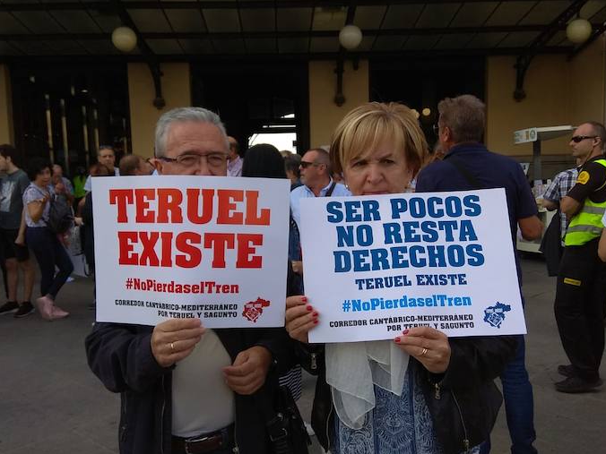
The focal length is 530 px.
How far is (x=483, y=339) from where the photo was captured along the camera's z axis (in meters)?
1.45

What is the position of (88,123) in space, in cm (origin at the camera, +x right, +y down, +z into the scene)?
(-550, -266, 1370)

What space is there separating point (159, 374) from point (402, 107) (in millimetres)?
1007

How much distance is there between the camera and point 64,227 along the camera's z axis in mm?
6371

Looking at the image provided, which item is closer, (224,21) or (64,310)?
(64,310)

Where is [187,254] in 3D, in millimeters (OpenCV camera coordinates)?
(-310, 75, 1437)

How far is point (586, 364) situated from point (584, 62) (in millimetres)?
9895

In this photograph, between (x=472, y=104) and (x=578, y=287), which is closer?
(x=472, y=104)

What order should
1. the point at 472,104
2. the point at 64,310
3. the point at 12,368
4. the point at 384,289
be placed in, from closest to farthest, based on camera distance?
the point at 384,289, the point at 472,104, the point at 12,368, the point at 64,310

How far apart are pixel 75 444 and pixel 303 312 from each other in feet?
8.96

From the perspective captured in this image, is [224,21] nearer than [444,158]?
No

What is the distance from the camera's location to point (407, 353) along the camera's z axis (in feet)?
4.69

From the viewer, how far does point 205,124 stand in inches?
63.9

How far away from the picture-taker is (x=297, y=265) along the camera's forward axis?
1.96 meters

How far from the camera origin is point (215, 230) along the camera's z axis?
4.72 ft

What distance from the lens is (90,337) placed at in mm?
1579

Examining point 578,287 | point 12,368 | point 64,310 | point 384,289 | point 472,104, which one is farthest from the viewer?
point 64,310

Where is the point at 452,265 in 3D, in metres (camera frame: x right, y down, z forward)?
(0.40, 0.10, 1.45)

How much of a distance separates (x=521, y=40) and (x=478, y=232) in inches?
462

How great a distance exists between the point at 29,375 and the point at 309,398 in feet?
8.30

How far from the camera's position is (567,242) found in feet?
13.0

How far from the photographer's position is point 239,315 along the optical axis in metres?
1.45

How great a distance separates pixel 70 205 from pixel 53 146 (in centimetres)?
750
